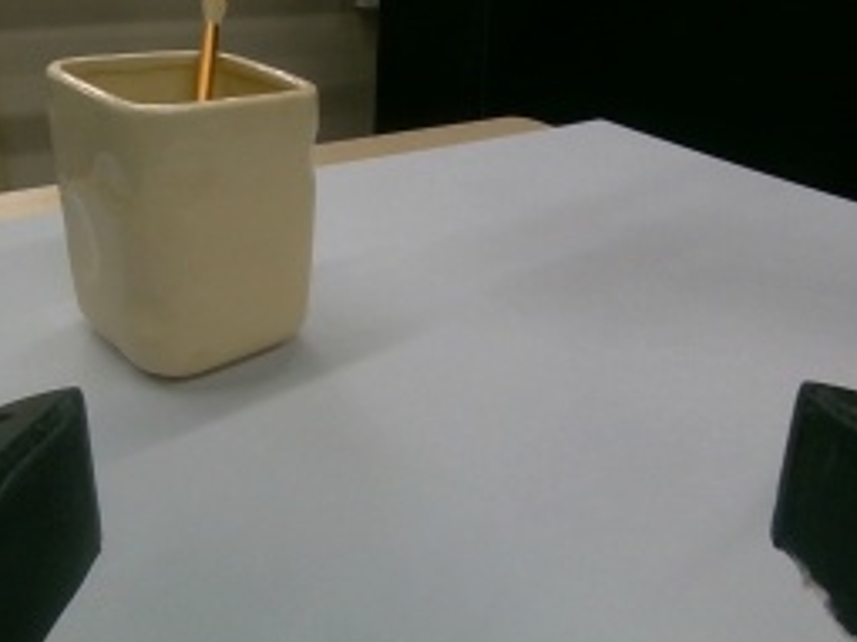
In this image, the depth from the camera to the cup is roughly 25cm.
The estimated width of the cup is 10cm.
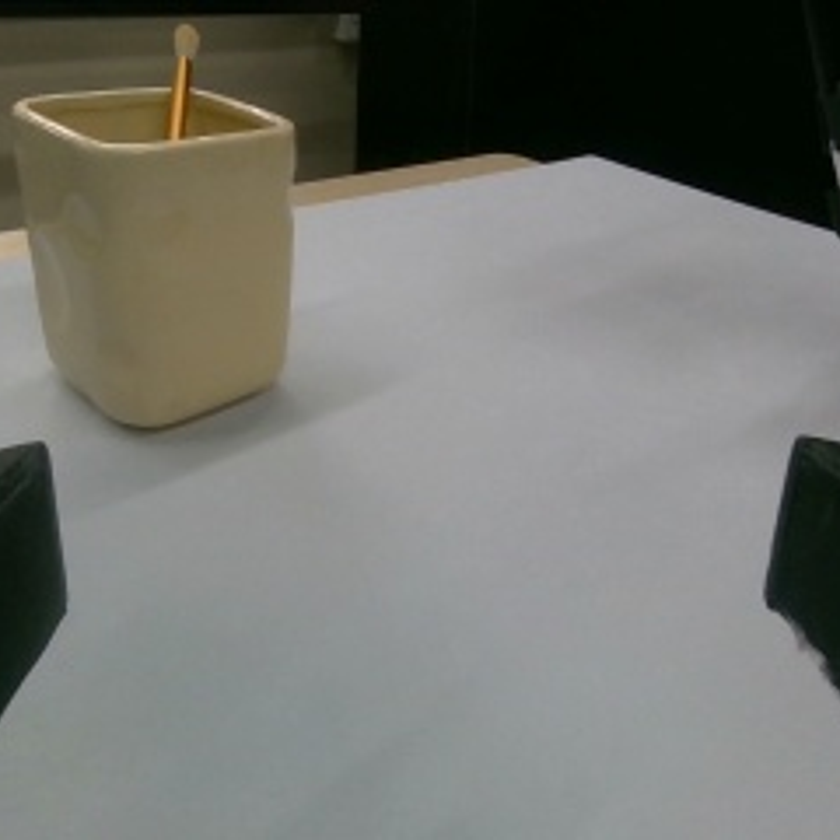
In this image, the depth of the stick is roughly 30cm.
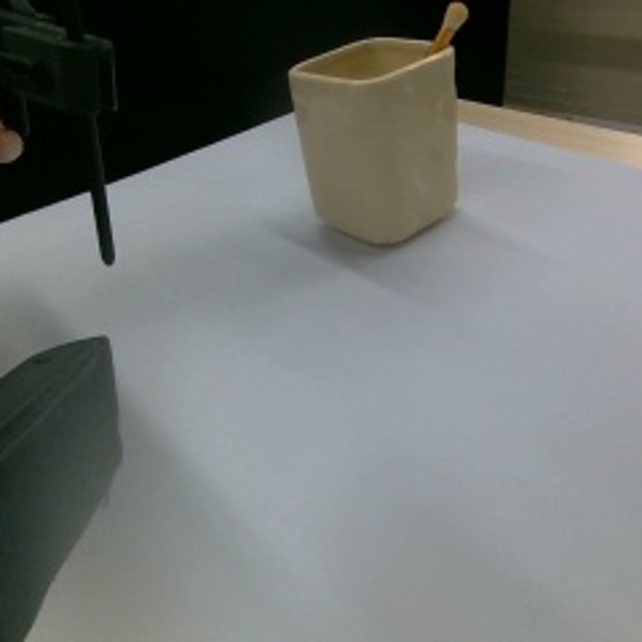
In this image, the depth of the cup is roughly 33cm.
